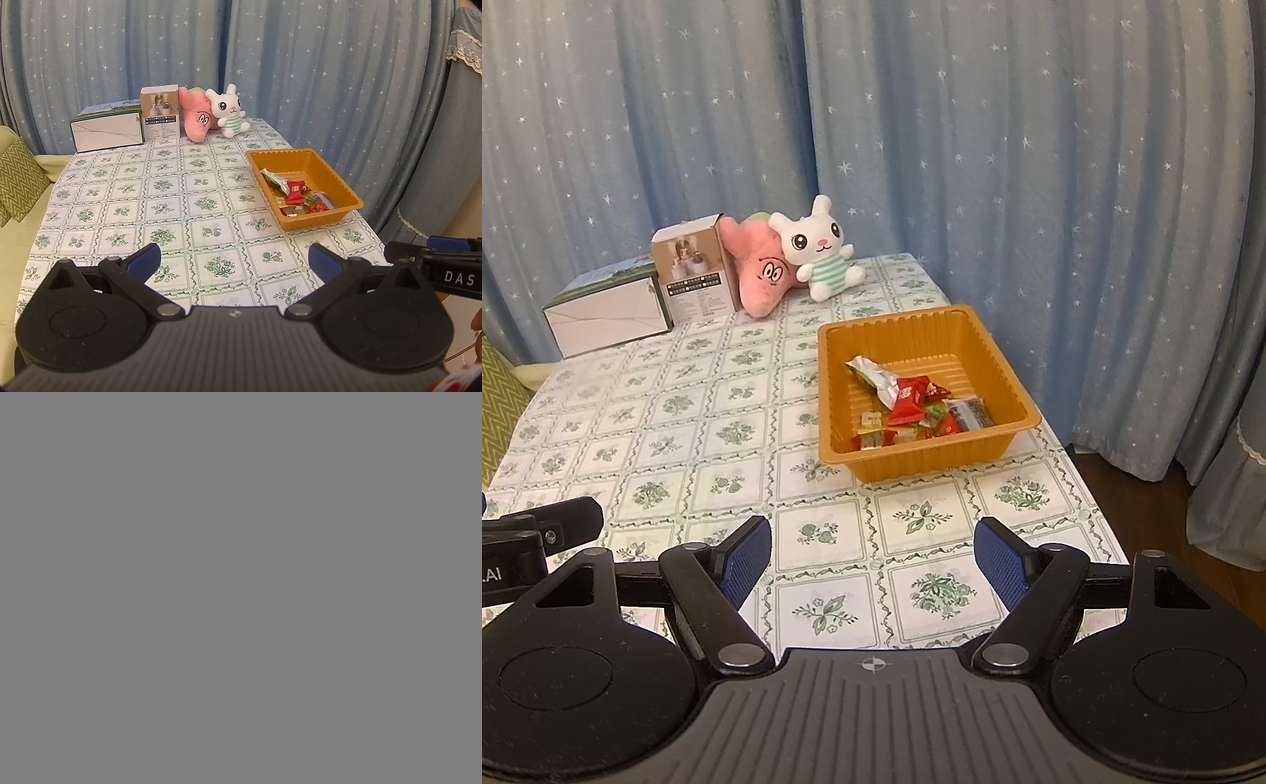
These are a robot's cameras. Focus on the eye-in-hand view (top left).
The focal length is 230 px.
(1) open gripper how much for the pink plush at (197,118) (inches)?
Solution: 4.2
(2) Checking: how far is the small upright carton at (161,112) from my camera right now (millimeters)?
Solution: 717
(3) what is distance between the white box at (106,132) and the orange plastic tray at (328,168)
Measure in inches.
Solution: 28.2
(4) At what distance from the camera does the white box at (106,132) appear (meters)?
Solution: 0.677
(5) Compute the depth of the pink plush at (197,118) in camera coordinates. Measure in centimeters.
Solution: 76.1
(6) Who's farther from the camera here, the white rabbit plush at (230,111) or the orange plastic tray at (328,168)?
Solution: white rabbit plush
